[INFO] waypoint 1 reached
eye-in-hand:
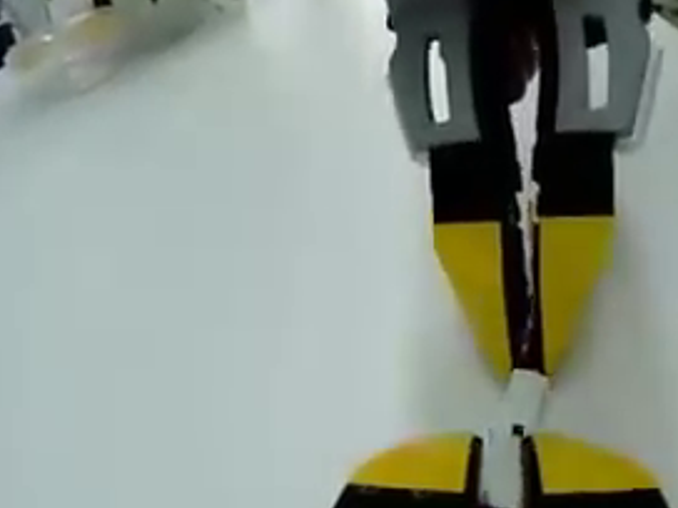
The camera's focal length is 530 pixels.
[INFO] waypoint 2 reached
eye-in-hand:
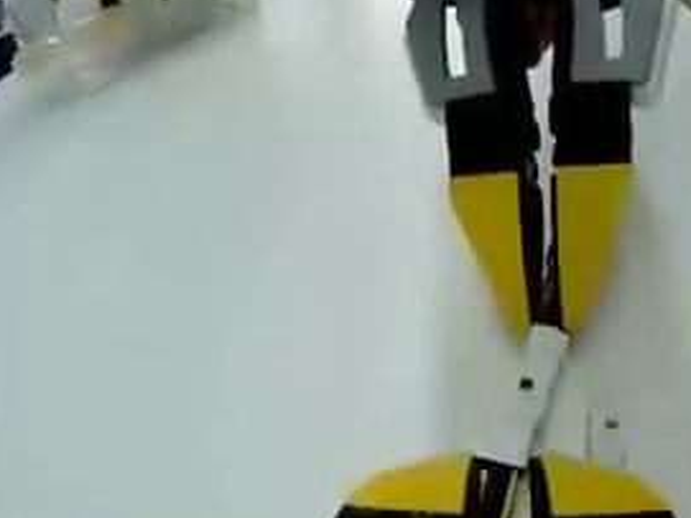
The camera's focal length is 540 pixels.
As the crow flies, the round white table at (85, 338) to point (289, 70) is 10.8 in.
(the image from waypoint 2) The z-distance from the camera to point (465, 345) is 6.8 in.
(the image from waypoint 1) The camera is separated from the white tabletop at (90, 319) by 9.4 in.
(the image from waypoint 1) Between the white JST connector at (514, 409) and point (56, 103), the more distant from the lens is point (56, 103).
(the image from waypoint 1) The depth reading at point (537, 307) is 5.6 in.
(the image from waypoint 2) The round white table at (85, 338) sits 9.2 in from the camera.
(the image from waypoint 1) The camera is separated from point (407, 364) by 7.0 in.
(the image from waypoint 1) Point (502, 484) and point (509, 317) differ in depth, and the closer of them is point (502, 484).
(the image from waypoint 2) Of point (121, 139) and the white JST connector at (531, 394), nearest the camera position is the white JST connector at (531, 394).
